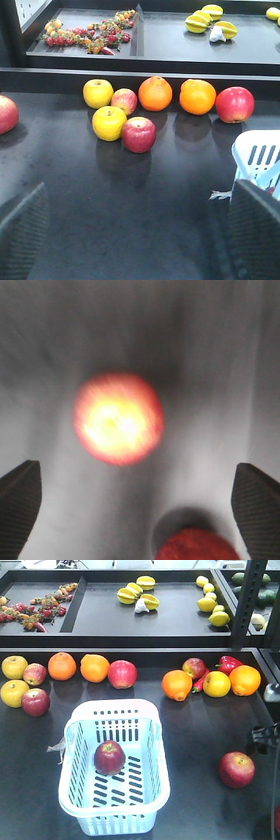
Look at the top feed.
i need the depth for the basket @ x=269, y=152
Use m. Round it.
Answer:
Approximately 0.51 m.
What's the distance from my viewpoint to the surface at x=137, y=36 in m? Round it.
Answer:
That's 1.08 m.
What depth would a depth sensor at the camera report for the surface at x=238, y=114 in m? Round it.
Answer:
The depth is 0.69 m.
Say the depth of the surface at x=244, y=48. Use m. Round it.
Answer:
The camera is 1.11 m from the surface at x=244, y=48.
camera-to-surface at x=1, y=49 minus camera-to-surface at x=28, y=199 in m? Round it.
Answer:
The surface at x=1, y=49 sits 0.66 m further back.
